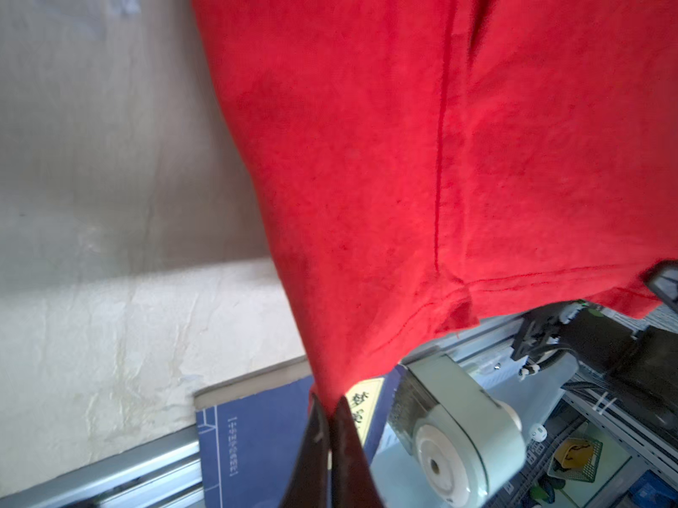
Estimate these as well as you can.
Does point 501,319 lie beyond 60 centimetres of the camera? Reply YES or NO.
NO

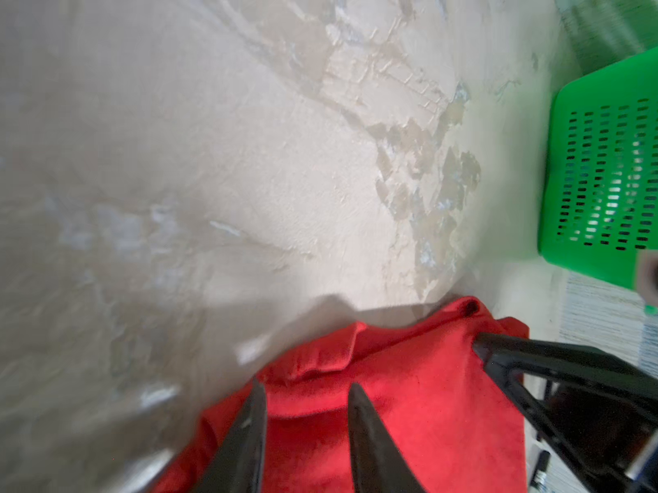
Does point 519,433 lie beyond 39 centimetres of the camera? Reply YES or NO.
NO

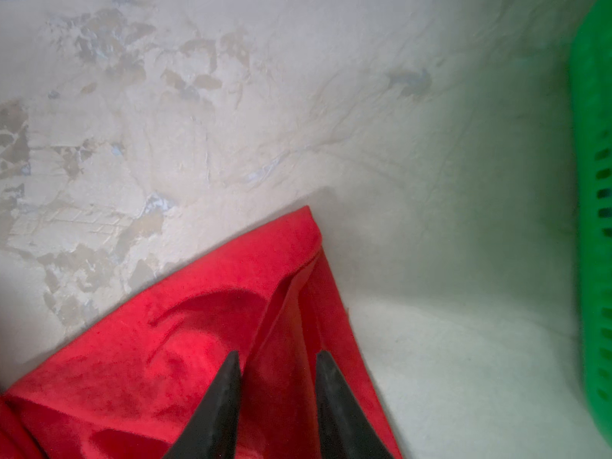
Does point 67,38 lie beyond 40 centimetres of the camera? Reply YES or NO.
NO

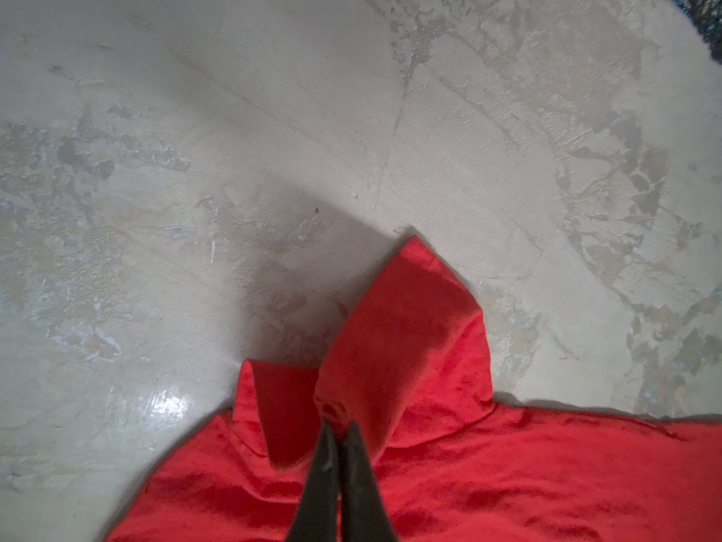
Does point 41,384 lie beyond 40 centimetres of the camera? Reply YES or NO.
NO

